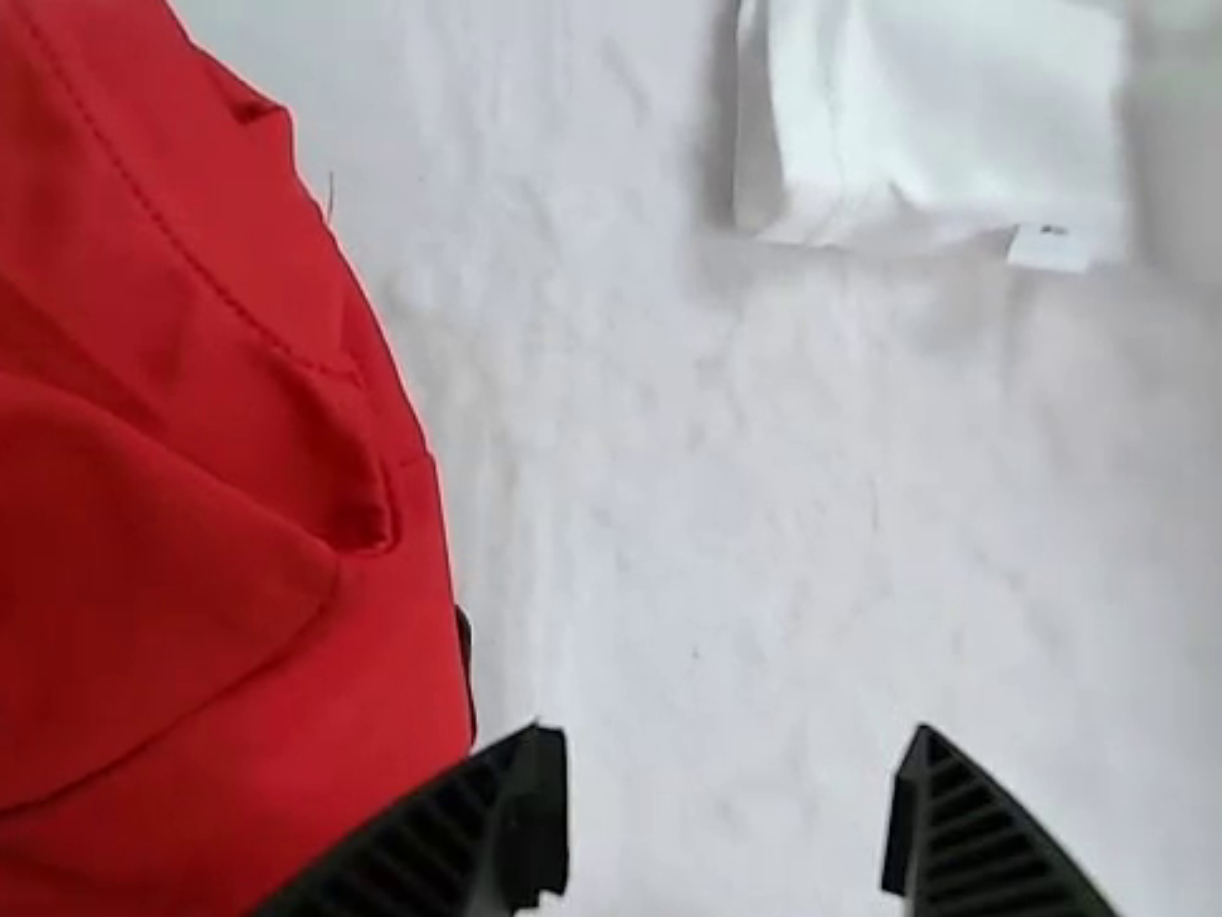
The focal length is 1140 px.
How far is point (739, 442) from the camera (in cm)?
25.1
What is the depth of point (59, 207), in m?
0.188
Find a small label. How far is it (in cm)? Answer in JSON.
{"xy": [1041, 245], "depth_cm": 23.8}
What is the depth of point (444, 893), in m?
0.107
